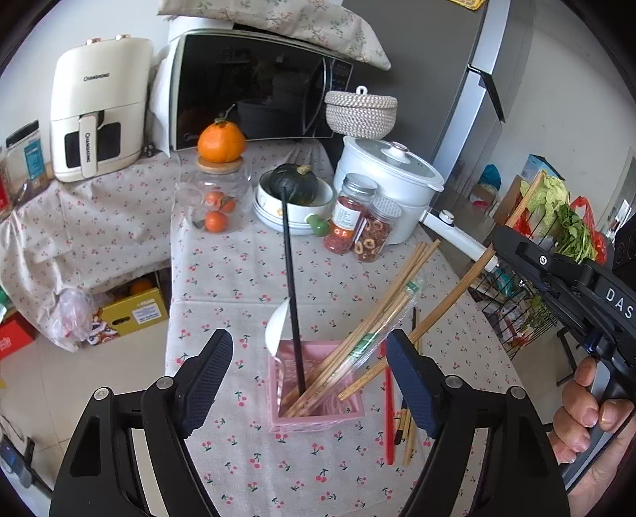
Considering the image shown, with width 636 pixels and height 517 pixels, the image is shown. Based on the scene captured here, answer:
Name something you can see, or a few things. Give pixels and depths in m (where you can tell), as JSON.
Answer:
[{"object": "pink holder", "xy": [320, 411]}, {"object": "white spoon", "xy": [276, 325], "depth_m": 0.179}, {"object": "black chopstick", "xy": [292, 286]}]

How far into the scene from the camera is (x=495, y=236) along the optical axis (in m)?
0.12

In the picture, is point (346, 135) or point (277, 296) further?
point (346, 135)

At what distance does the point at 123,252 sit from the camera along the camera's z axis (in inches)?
17.38

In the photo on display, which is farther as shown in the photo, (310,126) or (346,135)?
(310,126)

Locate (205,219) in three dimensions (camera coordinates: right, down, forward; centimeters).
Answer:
(-19.5, -9.1, 41.5)

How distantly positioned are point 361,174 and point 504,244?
334mm

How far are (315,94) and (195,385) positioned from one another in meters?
0.66

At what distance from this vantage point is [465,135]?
20.16 inches

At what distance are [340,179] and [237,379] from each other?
0.42 meters

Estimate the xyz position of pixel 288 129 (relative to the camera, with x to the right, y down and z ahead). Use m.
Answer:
(-0.057, -0.353, 0.550)

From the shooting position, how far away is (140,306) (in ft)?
1.63

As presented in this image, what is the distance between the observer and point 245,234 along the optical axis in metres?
0.45

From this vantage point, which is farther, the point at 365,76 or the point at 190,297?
the point at 365,76

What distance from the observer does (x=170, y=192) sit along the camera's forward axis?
474 millimetres

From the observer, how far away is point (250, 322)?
32.3 centimetres

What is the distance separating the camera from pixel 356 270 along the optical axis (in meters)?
0.45

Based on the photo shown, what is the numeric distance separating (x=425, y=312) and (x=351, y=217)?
222 mm
